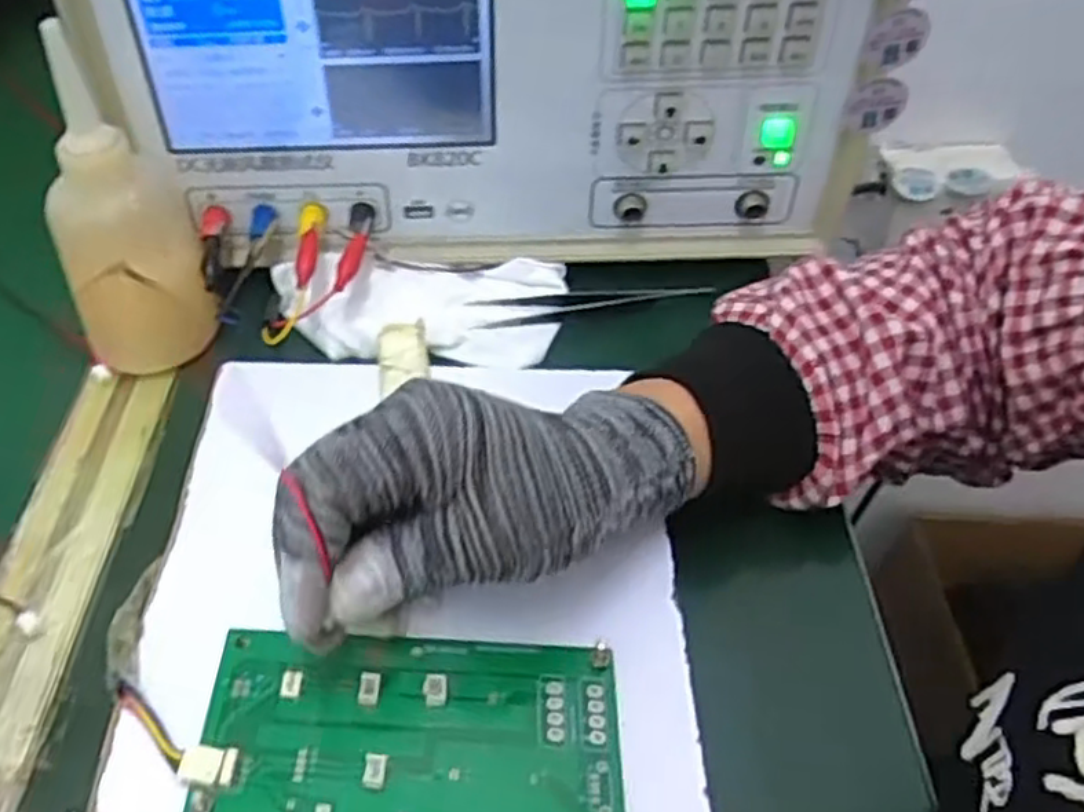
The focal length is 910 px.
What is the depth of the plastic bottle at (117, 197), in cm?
41.1
